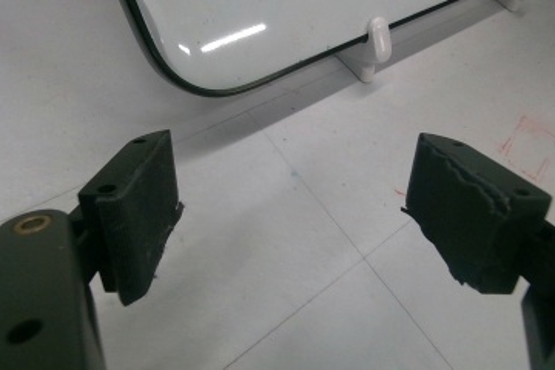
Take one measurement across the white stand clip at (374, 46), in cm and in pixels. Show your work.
Actual size ≈ 2.9 cm
Edges: (351, 70), (389, 32)
Size in the image = √((389 − 351)² + (70 − 32)²) = 54 px
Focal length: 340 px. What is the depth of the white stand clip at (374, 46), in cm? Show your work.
Depth = focal length × actual size ÷ size in the image = 340 × 2.9 ÷ 54 = 18.3 cm
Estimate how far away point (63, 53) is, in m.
0.172
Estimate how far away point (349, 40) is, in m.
0.170
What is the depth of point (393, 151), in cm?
17.9
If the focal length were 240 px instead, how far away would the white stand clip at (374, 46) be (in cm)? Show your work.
Depth = focal length × actual size ÷ size in the image = 240 × 2.9 ÷ 54 = 12.9 cm
